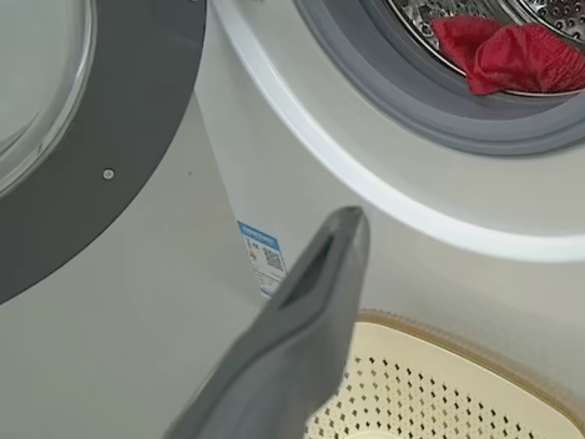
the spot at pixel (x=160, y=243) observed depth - 921 mm
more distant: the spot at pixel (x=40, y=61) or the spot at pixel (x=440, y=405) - the spot at pixel (x=440, y=405)
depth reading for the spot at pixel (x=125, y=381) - 728 mm
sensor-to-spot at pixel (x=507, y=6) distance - 712 mm
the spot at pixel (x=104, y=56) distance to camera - 435 mm
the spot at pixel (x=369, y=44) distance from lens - 466 mm
